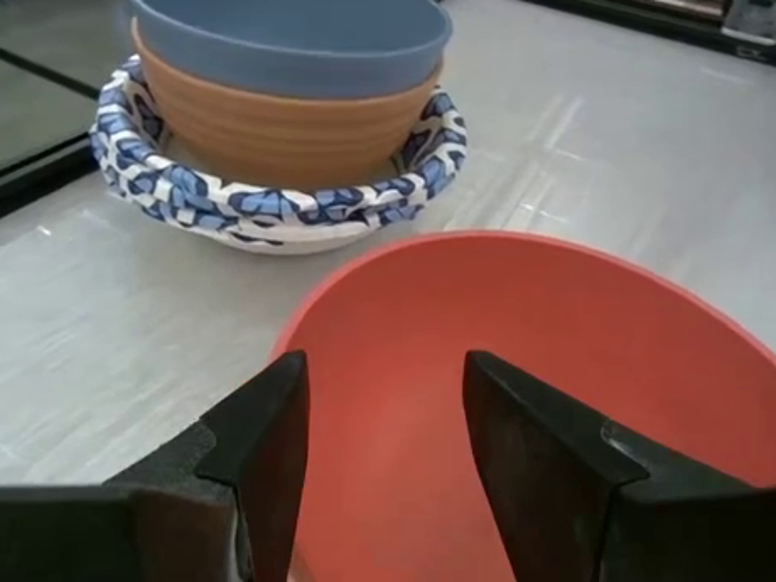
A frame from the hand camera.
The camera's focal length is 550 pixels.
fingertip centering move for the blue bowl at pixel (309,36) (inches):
1 to the left, then 3 up
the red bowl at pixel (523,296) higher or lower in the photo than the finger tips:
higher
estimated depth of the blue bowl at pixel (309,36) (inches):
13
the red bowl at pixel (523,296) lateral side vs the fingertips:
right
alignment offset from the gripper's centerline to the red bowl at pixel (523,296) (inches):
2 to the right, then 1 down
